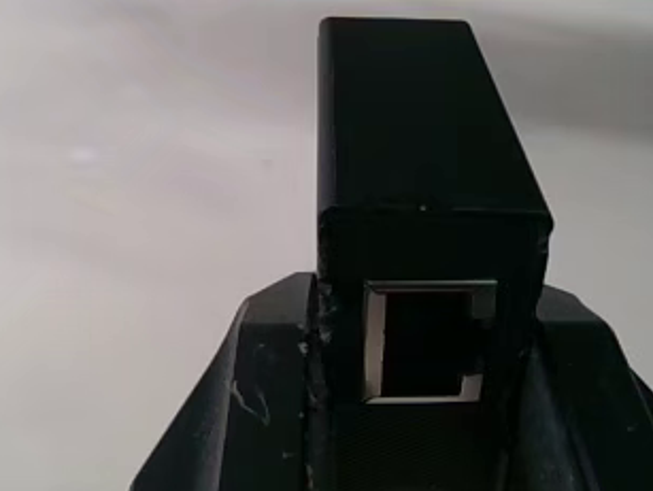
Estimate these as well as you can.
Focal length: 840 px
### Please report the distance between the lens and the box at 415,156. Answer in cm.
roughly 8.0 cm

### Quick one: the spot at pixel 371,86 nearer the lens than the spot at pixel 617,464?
no

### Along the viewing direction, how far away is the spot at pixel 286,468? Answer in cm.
roughly 6.5 cm

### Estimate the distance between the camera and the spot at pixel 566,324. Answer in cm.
roughly 8.0 cm

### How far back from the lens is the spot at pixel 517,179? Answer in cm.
roughly 7.7 cm

